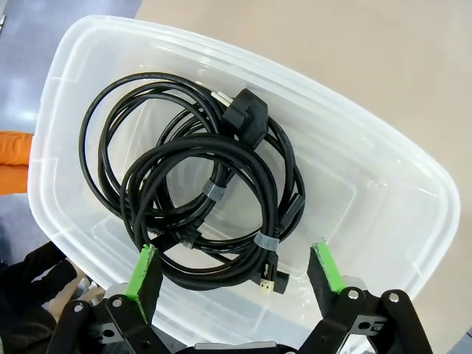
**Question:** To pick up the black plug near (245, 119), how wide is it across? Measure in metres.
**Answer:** 0.038 meters

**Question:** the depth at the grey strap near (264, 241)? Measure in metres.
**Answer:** 0.213 meters

